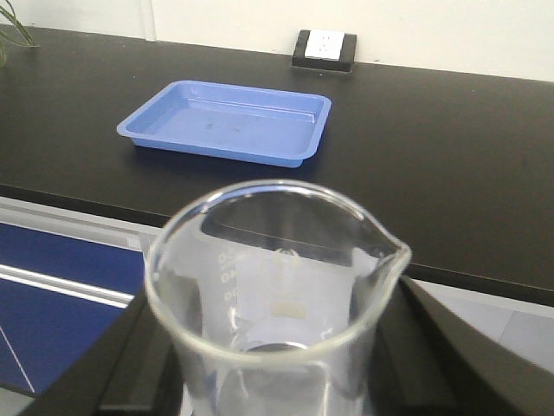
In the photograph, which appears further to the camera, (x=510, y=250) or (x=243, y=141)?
(x=243, y=141)

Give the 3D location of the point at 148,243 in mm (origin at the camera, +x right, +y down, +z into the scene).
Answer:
(-190, 74, 636)

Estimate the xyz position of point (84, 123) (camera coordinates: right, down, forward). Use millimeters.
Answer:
(-345, -125, 772)

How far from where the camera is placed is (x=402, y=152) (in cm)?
72.0

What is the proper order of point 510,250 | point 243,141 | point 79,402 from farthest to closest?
1. point 243,141
2. point 510,250
3. point 79,402

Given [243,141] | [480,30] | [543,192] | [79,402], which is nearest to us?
[79,402]

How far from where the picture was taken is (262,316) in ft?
0.413

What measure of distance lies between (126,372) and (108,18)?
53.13 inches

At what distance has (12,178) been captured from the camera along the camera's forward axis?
0.622 m

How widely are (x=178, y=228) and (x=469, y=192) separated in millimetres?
600

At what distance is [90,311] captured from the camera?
788 mm

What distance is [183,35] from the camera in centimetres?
120.1

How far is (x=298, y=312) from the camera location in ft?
0.407

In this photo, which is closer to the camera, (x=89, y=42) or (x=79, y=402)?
(x=79, y=402)

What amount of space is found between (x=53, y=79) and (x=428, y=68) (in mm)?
883

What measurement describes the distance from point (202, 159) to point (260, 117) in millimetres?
186

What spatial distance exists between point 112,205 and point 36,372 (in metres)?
0.665

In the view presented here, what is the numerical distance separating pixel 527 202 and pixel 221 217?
614mm

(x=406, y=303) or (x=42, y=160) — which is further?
(x=42, y=160)

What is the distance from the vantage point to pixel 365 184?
639mm

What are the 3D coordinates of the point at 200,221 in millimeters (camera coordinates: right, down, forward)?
(-21, 8, 116)

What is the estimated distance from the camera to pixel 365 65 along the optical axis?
1088mm

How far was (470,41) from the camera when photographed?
102.6cm
